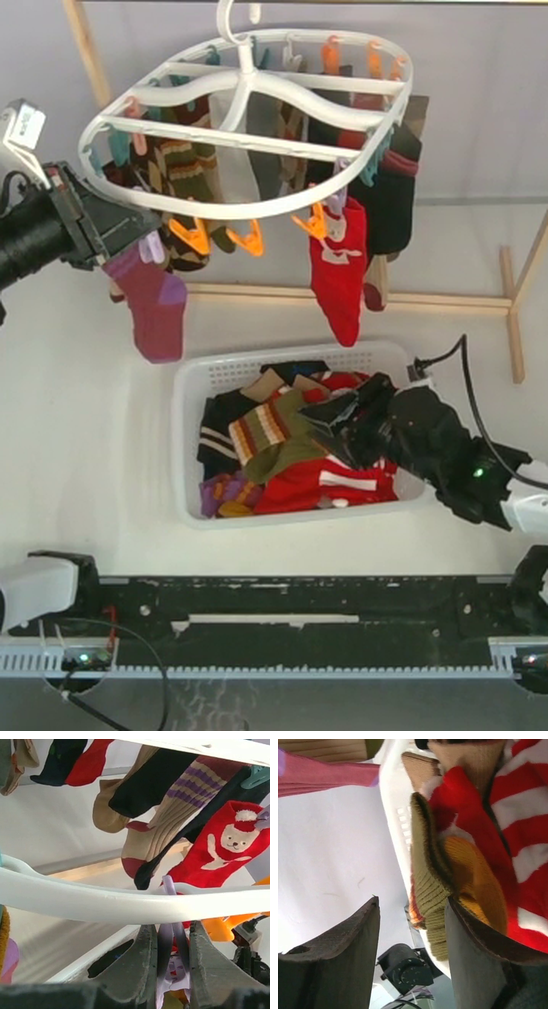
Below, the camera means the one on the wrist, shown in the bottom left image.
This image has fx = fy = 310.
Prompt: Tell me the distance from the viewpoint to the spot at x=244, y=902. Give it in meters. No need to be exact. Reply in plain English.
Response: The camera sees the spot at x=244, y=902 at a depth of 0.13 meters.

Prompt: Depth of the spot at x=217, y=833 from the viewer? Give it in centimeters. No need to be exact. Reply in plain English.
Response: The spot at x=217, y=833 sits 31 centimeters from the camera.

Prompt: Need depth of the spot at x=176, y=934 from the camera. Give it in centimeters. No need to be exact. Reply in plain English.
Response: The spot at x=176, y=934 lies at roughly 12 centimeters from the camera.

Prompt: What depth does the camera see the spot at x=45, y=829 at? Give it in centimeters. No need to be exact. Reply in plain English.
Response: The depth of the spot at x=45, y=829 is 68 centimeters.

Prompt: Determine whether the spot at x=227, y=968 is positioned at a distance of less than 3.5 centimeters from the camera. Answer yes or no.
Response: No.

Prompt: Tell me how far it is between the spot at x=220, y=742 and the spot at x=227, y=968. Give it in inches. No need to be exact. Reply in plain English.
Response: The distance of the spot at x=220, y=742 from the spot at x=227, y=968 is about 7 inches.

